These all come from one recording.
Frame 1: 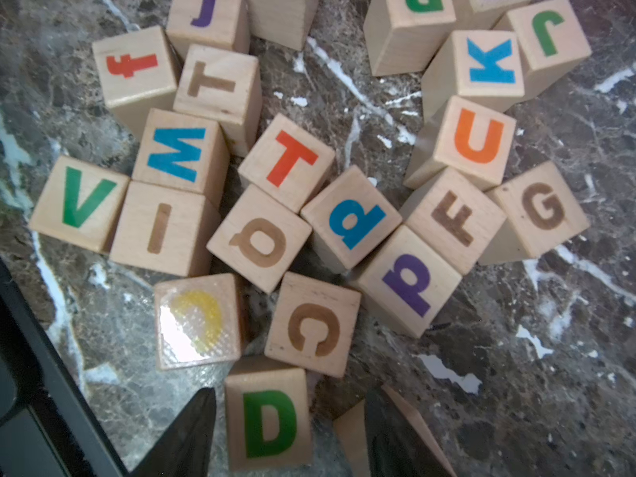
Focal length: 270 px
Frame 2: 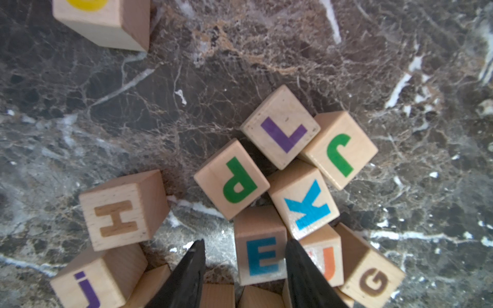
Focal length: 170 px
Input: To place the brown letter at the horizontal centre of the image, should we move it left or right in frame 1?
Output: left
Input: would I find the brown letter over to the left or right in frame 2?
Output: left
